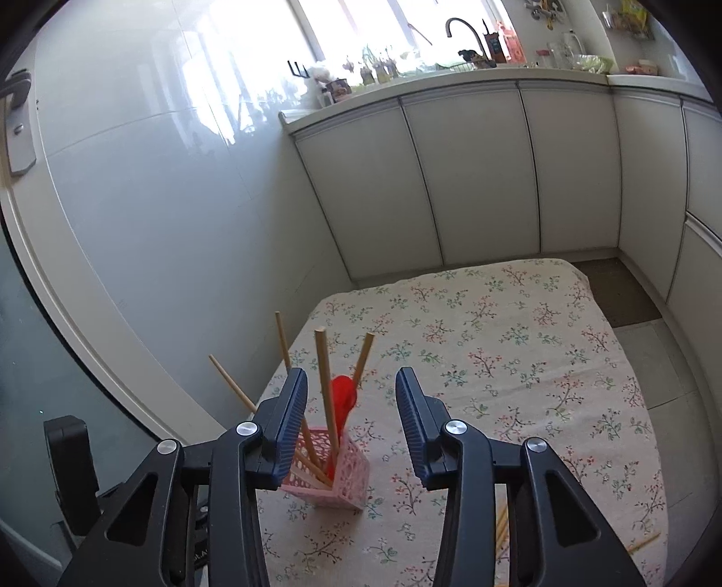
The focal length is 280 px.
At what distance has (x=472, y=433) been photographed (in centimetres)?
7.2

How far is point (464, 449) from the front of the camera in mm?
66

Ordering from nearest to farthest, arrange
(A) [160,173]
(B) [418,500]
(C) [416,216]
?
(B) [418,500], (A) [160,173], (C) [416,216]

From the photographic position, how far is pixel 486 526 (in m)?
0.041

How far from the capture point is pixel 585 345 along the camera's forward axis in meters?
0.315

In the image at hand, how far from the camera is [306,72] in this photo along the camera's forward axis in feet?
3.236

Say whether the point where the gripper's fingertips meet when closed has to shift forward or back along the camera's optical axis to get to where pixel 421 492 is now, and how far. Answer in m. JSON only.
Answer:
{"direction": "forward", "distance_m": 0.134}

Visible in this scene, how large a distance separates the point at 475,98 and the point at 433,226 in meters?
0.499

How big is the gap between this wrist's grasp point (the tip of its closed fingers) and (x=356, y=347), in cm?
38.3

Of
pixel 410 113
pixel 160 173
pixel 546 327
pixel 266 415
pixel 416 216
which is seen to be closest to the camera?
pixel 266 415

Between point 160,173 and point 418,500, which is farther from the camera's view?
point 160,173

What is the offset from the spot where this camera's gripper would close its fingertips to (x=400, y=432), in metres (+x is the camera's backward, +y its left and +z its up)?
(-0.216, -0.063, -0.137)

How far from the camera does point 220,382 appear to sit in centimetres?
52.9

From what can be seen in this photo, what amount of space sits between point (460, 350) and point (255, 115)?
85.5cm

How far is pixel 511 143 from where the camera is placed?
2.240ft

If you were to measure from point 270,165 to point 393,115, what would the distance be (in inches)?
16.84

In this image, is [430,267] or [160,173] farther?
[430,267]

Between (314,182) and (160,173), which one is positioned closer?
(160,173)

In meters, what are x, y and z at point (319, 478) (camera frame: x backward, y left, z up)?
(-0.265, 0.037, -0.194)

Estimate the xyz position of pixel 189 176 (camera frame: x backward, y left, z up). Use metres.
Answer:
(-0.480, 0.354, 0.279)

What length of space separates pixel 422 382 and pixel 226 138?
0.725 meters

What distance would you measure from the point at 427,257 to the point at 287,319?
592 millimetres

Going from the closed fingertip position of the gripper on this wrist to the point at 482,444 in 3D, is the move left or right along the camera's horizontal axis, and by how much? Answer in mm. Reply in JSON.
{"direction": "right", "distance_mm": 37}

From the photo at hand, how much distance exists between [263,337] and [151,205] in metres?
0.417

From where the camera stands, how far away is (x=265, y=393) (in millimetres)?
465

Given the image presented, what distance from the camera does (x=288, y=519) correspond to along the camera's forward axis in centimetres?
27.4

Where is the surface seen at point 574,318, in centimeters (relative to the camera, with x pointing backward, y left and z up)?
(-36.0, -37.9, -2.2)
